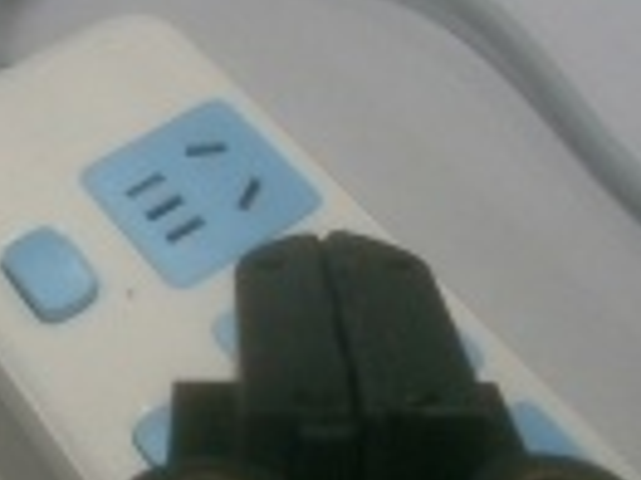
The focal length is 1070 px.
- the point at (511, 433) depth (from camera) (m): 0.085
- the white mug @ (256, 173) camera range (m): not in this picture
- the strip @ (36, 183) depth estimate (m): 0.197
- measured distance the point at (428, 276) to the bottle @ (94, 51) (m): not in the image
